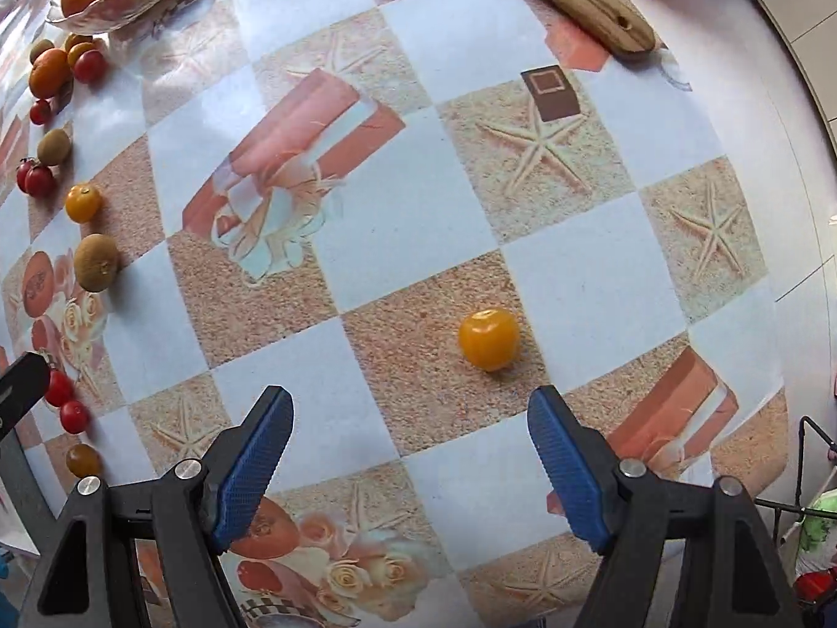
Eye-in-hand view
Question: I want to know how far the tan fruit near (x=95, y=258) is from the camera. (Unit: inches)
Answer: 5.1

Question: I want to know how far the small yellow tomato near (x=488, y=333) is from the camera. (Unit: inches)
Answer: 4.9

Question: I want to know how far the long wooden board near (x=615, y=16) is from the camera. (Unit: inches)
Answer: 4.8

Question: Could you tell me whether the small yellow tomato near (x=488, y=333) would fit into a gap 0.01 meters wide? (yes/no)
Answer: no

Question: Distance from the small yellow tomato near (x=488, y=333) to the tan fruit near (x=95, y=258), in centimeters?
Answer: 17.5

